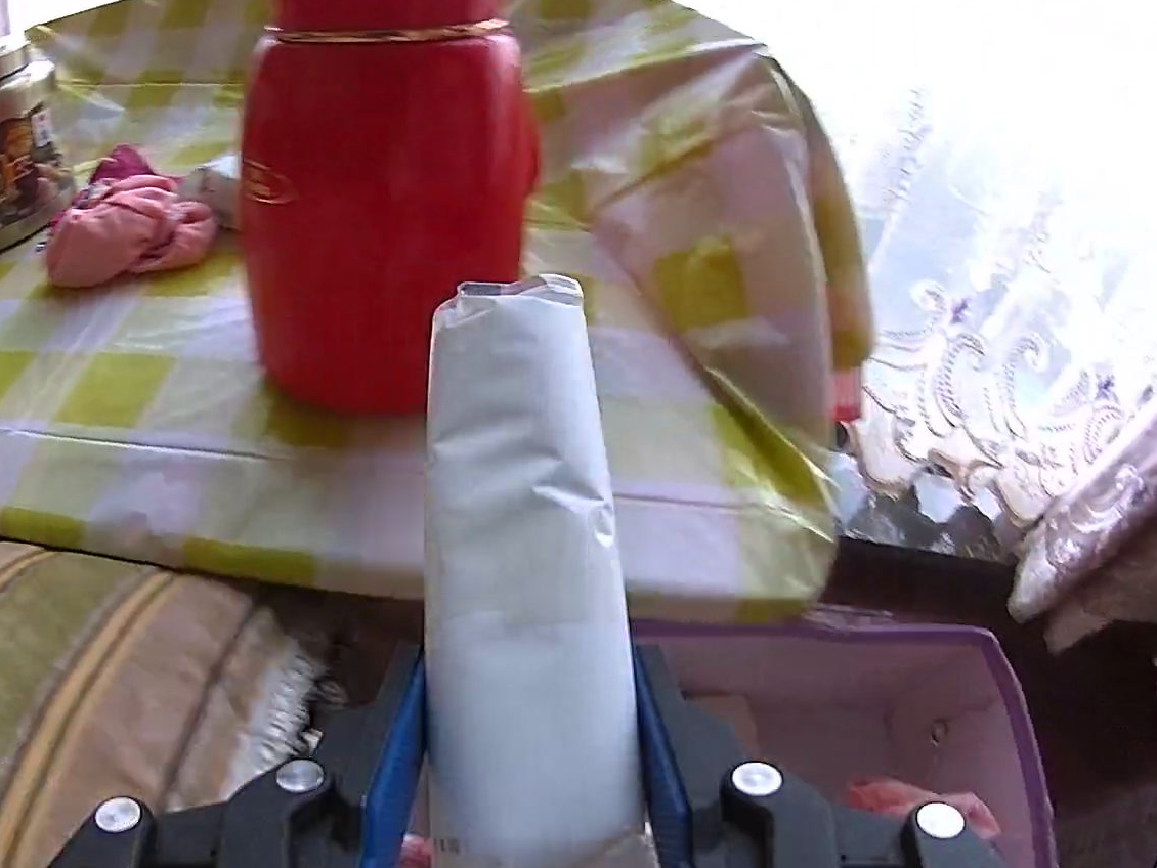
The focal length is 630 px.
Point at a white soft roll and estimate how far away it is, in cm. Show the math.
Position in the image: (522, 553)
Endpoints: (424, 626), (625, 602)
Span in the image = √((625 - 424)² + (626 - 602)²) = 202 px
True span ≈ 3.6 cm
Depth = focal length × true span / span in the image = 630 × 3.6 / 202 = 11.2 cm
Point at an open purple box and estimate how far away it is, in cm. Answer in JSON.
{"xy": [974, 675], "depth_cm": 28.5}
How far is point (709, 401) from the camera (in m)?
0.314
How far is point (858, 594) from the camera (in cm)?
100.2
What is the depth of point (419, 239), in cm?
21.8
